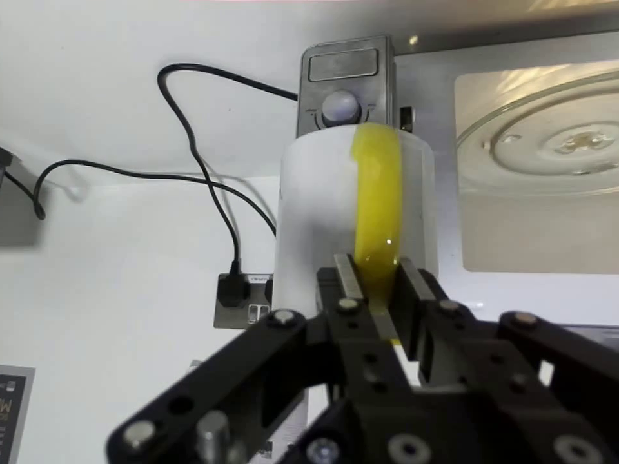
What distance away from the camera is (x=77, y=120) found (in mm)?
573

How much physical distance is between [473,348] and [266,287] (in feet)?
1.904

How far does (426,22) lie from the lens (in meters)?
0.392

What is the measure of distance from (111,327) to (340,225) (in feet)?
2.170

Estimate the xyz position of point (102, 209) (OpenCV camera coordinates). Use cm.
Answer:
(-37.9, -4.2, 78.9)

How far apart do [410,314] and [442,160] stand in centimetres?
25.5

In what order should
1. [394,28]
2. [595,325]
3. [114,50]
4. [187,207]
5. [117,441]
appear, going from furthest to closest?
[187,207] > [114,50] > [394,28] > [595,325] > [117,441]

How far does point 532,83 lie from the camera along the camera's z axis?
39.5cm

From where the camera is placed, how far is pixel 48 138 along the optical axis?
62.5cm

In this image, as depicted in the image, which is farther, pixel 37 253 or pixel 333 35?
pixel 37 253

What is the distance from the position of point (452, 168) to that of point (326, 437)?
12.65 inches

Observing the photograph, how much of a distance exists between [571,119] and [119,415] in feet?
2.350

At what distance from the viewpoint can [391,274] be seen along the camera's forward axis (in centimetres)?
16.4

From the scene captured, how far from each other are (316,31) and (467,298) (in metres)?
0.267

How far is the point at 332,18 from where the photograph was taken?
1.278ft

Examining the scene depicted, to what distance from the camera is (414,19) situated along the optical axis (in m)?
0.387

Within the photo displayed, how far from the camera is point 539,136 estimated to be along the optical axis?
1.551 ft

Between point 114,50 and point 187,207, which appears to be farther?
point 187,207

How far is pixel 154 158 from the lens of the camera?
2.201ft

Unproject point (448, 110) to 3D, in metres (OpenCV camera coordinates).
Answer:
(0.118, -0.104, 0.383)

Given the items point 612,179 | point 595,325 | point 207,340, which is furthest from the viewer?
point 207,340

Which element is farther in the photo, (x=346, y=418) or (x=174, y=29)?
(x=174, y=29)

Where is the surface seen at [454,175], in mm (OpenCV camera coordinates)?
(117, -46, 365)
